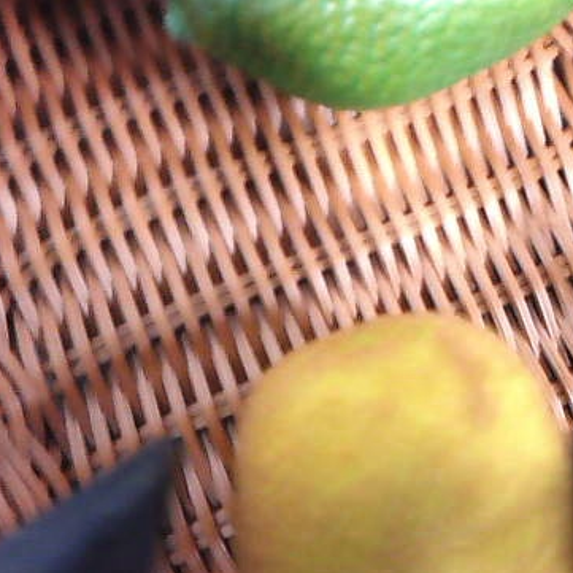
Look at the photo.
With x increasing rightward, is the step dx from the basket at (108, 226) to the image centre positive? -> yes
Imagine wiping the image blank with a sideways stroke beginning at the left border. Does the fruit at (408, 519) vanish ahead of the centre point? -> no
